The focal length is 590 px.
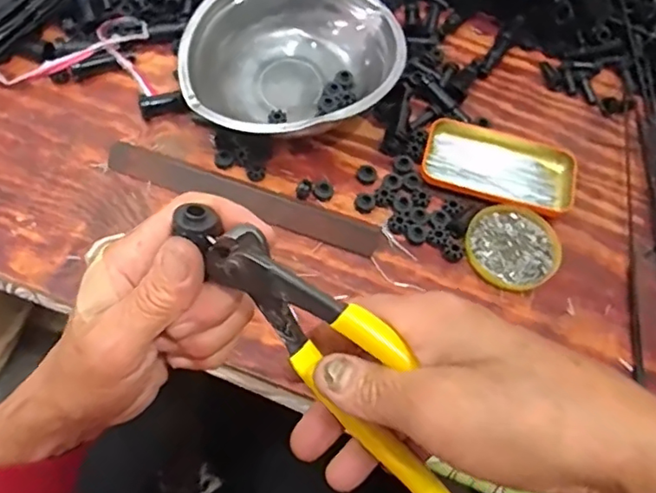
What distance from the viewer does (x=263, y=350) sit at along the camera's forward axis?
1.548 feet

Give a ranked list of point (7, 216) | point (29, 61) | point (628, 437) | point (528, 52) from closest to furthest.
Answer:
point (628, 437) → point (7, 216) → point (29, 61) → point (528, 52)

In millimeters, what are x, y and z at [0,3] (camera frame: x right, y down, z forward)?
(-351, -259, 611)

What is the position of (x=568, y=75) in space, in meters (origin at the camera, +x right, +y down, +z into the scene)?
(0.271, -0.194, 0.677)

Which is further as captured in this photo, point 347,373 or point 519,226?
point 519,226

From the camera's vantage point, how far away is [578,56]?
26.96 inches

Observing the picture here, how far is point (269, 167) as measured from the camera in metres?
0.576

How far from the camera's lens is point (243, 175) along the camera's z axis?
0.566m

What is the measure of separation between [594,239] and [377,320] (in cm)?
41.3

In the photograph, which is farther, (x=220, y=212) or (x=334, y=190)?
(x=334, y=190)

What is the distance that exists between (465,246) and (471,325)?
0.337 metres

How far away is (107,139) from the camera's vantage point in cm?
57.9

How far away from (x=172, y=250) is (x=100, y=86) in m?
0.447

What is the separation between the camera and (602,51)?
693 mm

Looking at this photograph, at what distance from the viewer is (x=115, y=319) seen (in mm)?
244

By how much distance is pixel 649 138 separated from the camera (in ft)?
2.089

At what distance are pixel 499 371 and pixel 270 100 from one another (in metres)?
0.469

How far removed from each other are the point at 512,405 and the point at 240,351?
313mm

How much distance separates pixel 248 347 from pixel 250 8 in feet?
1.125

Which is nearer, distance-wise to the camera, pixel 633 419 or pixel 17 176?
pixel 633 419

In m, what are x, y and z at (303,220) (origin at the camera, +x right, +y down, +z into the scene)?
(-0.022, -0.023, 0.537)

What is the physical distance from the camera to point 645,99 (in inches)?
26.15

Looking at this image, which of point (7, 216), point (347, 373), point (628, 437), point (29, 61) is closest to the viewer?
point (628, 437)
